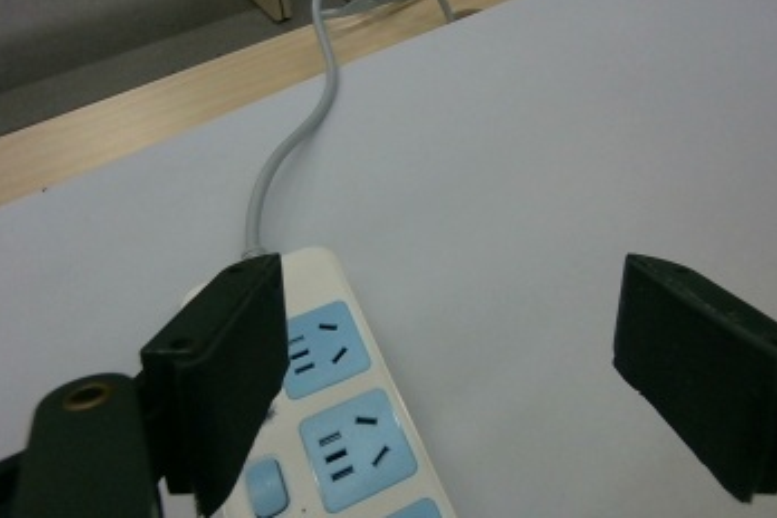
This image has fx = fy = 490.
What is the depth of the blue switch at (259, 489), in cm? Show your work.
True size: about 1.2 cm
Endpoints: (247, 492), (282, 484)
Apparent size = sqrt((282 - 247)^2 + (492 - 484)^2) = 36 px
Distance = focal length * true size / apparent size = 490 * 1.2 / 36 = 16.3 cm
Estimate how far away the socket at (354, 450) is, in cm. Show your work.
True size: about 3.3 cm
Endpoints: (313, 469), (401, 430)
Apparent size = sqrt((401 - 313)^2 + (469 - 430)^2) = 96 px
Distance = focal length * true size / apparent size = 490 * 3.3 / 96 = 16.8 cm
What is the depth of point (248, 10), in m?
1.75
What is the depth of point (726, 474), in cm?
7.4
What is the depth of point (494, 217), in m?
0.28
